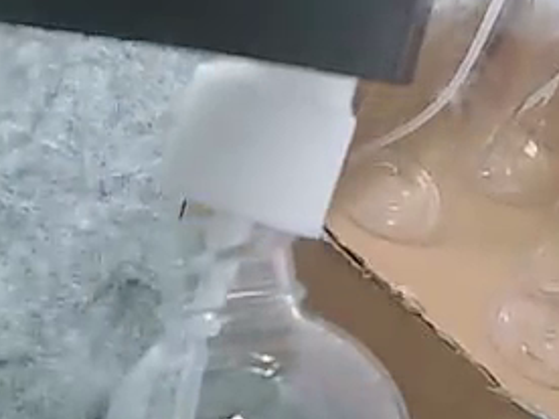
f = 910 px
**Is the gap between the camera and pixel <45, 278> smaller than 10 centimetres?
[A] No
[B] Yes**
A

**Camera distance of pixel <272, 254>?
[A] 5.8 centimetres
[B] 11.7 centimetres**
B

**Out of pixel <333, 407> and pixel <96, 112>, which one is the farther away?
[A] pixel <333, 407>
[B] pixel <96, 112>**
B

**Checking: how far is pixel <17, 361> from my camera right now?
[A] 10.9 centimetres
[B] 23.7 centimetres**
B

